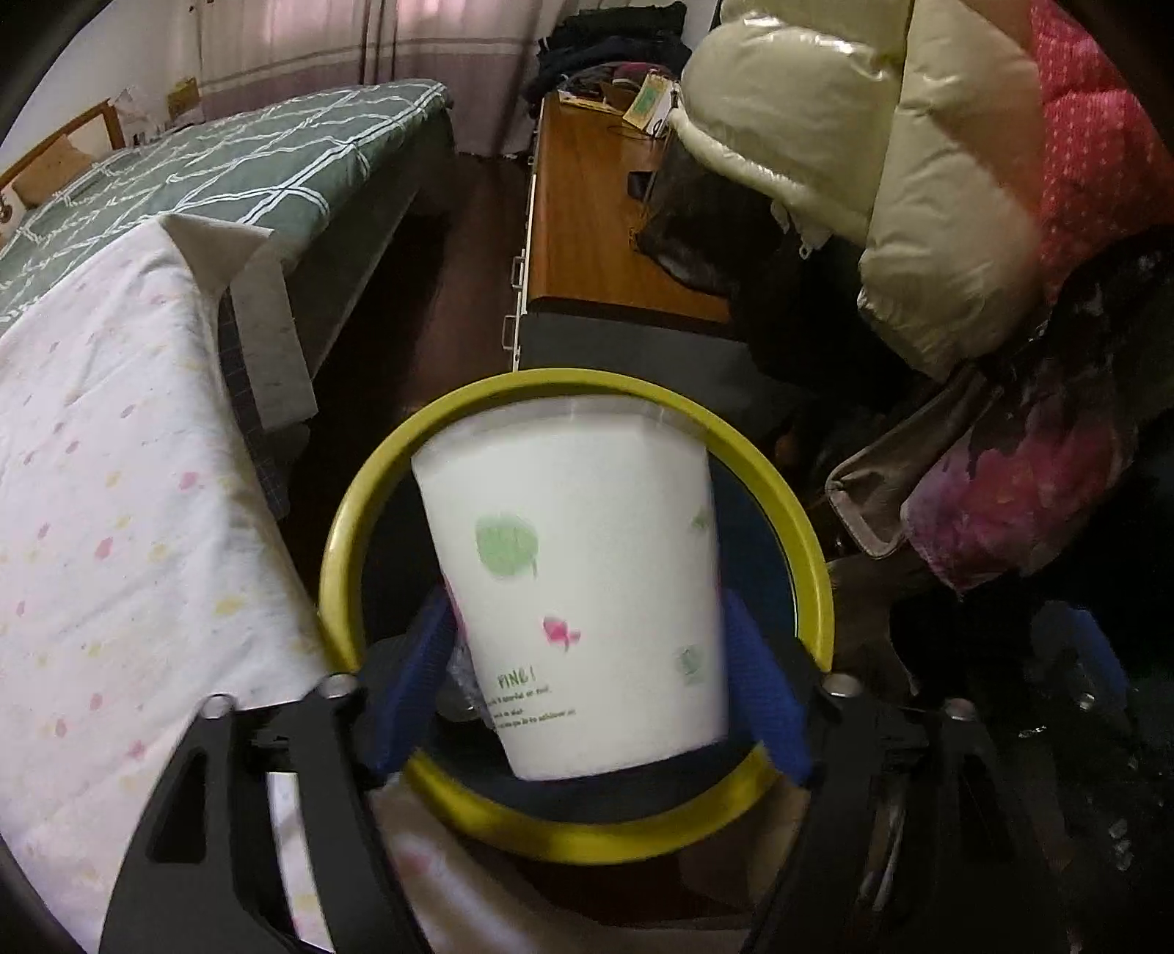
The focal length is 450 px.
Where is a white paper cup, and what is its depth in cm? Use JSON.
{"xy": [569, 511], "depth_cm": 9.2}
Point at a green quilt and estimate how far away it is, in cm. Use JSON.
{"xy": [283, 166], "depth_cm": 64.4}
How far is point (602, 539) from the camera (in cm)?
9.1
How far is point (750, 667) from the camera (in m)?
0.087
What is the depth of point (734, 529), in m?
0.257
